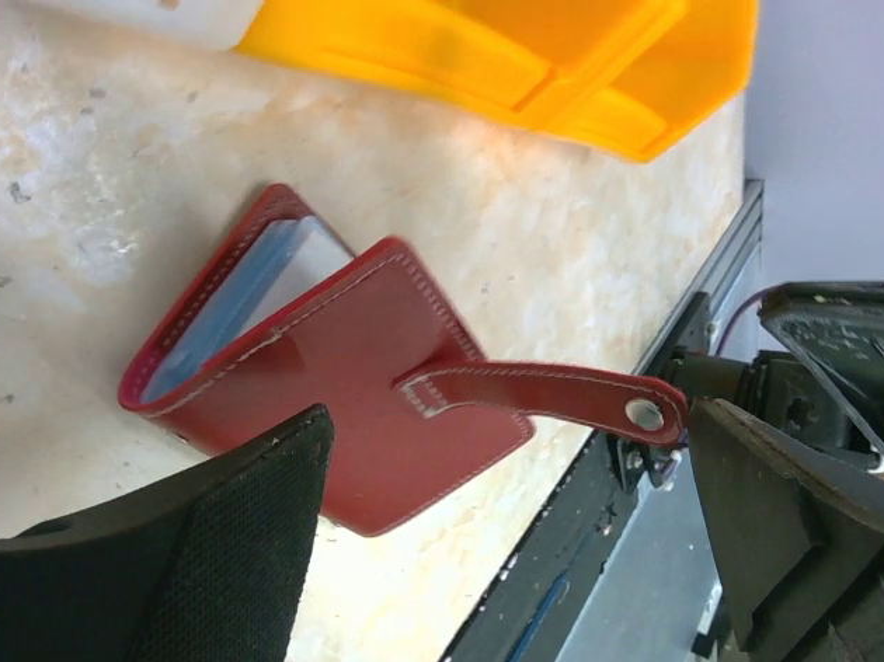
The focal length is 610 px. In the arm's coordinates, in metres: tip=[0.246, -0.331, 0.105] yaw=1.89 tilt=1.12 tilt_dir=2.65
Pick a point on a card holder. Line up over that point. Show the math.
Card holder: pixel (362, 347)
Spot straight below the gripper: (394, 388)
Offset right in the picture ≈ -0.012 m
Offset up in the picture ≈ 0.015 m
Picture right, in the arm's axes = (cos(yaw), sin(yaw)) = (cos(1.89), sin(1.89)) = (-0.314, 0.949)
Picture up, in the arm's axes = (-sin(yaw), cos(yaw)) = (-0.949, -0.314)
Move = offset right × picture right + offset up × picture up = -0.012 × (-0.314, 0.949) + 0.015 × (-0.949, -0.314) = (-0.010, -0.016) m
New position = tip + move = (0.246, -0.331) + (-0.010, -0.016) = (0.236, -0.347) m
Distance to move = √((-0.010)² + (-0.016)²) = 0.019 m
Lined up to begin with (within 0.02 m)? 0.019 < 0.02, so yes
